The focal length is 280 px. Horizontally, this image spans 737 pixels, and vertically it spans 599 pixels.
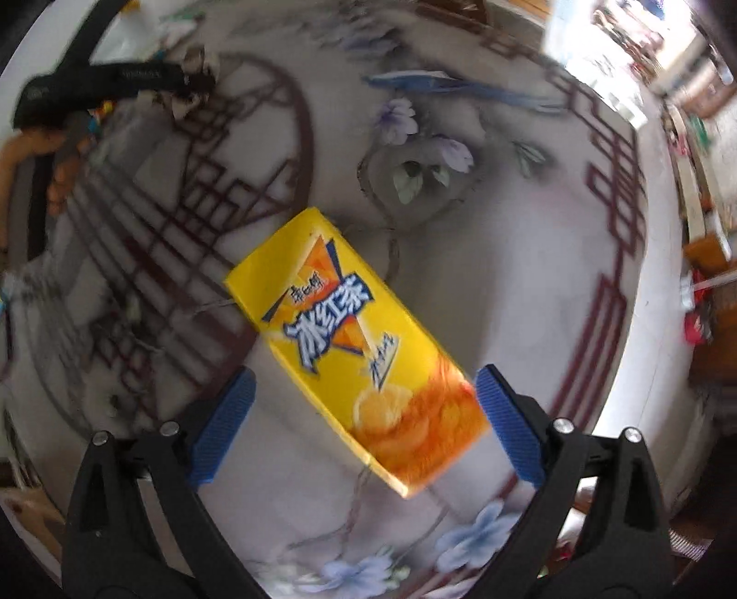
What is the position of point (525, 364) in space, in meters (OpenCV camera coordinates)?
(0.096, 0.046, 0.148)

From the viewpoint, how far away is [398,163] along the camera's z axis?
0.568 feet

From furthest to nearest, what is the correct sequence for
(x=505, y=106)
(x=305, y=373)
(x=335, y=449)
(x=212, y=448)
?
(x=505, y=106) → (x=335, y=449) → (x=305, y=373) → (x=212, y=448)

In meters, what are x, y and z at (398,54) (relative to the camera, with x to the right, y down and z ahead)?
(0.030, -0.225, 0.202)

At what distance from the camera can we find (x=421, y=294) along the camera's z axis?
156 millimetres

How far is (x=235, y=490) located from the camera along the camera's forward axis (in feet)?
0.429

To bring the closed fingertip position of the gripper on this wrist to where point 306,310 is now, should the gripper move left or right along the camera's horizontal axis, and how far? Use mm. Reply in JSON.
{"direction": "left", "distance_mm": 26}

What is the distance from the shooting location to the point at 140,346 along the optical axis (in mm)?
147

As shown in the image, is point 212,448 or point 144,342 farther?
point 144,342

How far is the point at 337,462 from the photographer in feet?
0.450

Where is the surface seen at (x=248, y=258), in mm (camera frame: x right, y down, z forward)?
(-54, -14, 121)

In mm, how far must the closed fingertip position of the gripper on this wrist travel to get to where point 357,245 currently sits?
69

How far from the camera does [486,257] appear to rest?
0.528 ft

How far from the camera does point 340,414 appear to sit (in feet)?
0.362

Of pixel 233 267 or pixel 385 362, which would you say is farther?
pixel 233 267

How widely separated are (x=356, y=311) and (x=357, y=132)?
0.441 ft

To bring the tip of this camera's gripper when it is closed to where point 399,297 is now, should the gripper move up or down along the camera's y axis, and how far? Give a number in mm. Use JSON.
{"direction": "up", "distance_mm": 32}

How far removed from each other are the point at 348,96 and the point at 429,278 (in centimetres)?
15.7

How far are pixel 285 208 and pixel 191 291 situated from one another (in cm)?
8.0

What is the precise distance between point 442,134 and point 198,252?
7.40 inches

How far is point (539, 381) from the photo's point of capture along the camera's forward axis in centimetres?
14.6

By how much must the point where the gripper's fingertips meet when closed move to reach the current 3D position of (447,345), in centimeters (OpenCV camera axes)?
(4.4, -0.5, 2.1)

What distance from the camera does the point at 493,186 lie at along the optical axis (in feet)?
0.561

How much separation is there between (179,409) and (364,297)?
141 mm

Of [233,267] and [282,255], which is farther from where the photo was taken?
[233,267]

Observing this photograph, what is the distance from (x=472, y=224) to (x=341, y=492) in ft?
0.591

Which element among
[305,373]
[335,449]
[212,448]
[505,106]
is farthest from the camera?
[505,106]
